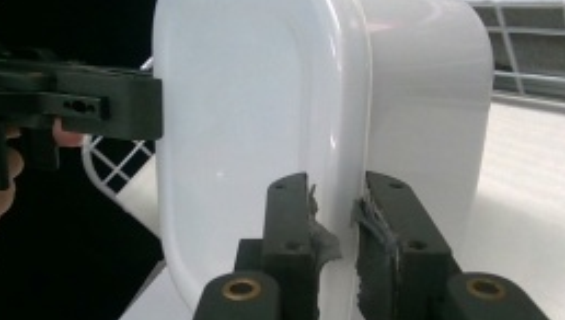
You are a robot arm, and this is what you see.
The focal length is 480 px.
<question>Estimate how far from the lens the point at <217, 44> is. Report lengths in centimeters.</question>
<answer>16.3 centimeters.</answer>
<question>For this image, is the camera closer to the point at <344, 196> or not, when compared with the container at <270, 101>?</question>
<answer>Yes.</answer>
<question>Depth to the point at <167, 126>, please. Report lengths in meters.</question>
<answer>0.196 meters.</answer>
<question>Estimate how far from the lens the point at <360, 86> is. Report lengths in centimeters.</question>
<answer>10.3 centimeters.</answer>
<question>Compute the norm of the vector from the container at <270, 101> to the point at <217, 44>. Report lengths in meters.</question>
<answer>0.037 meters.</answer>
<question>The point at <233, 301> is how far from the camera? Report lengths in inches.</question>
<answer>2.6 inches.</answer>
